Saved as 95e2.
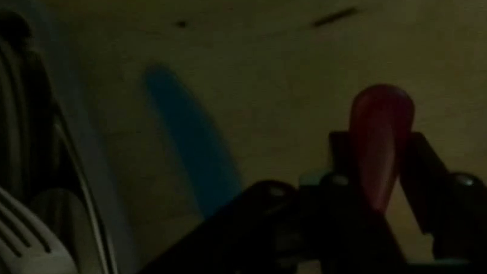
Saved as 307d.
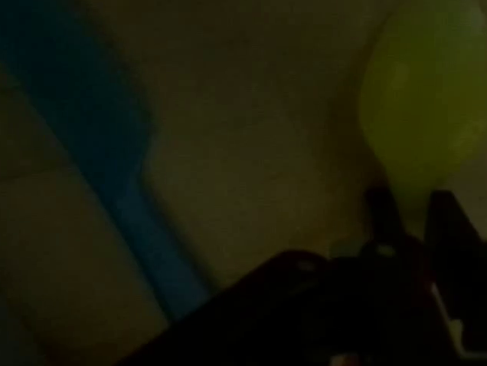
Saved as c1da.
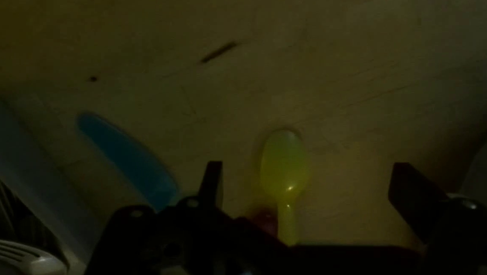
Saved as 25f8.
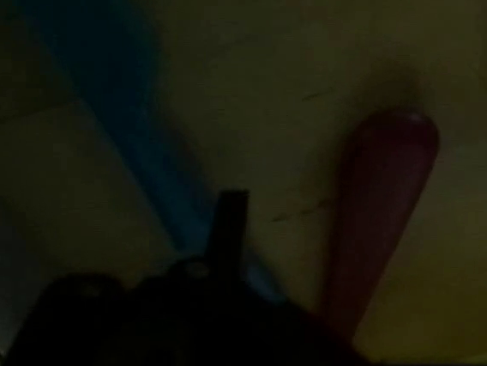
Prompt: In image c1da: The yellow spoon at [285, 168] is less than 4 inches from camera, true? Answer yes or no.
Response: no

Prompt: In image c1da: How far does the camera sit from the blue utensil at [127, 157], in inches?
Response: 7.5

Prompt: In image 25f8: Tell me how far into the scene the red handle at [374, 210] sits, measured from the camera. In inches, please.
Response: 6.7

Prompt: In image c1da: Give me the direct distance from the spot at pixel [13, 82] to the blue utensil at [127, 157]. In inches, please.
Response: 2.7

